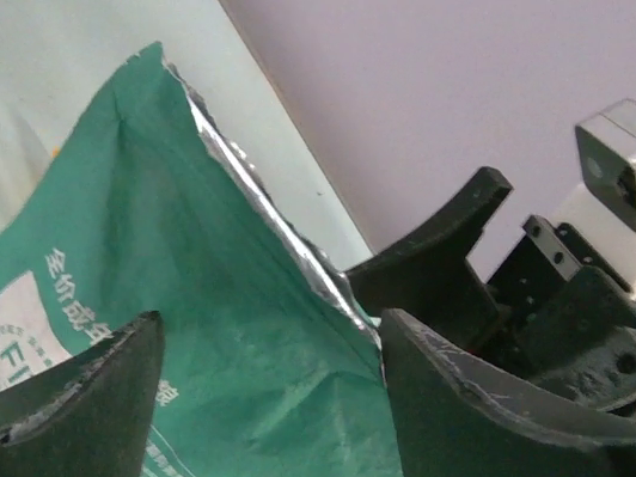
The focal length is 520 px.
**Question:** From the camera's point of view, is point (x=611, y=271) more than 11 centimetres away?
**Answer:** yes

**Question:** What distance separates point (x=622, y=428) from the camera? In centimetres, please. No need to be exact. Write numbers in words.
**Answer:** seven centimetres

**Question:** please estimate depth for point (x=550, y=74)
In centimetres, please. No need to be exact. Write numbers in words.
**Answer:** sixty-one centimetres

